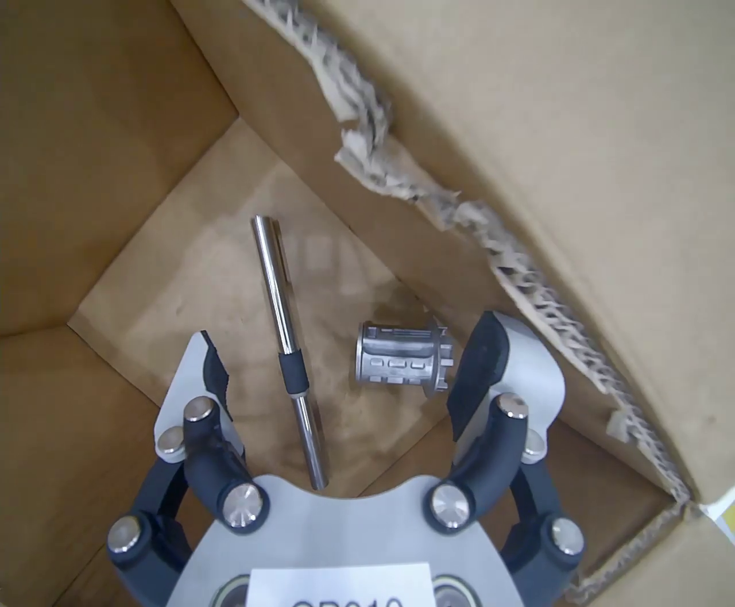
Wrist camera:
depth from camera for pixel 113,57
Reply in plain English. The depth is 11.1 centimetres.
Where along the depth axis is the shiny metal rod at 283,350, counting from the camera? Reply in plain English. It's 21.5 centimetres away.
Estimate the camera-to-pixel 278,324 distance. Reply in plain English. I'd say 21.2 centimetres.
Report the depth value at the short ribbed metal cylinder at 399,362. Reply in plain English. It's about 18.8 centimetres away.
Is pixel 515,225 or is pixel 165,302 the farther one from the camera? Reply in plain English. That's pixel 165,302.
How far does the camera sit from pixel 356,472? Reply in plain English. 25.2 centimetres, roughly.
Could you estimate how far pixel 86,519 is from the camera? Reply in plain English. Estimated at 13.6 centimetres.
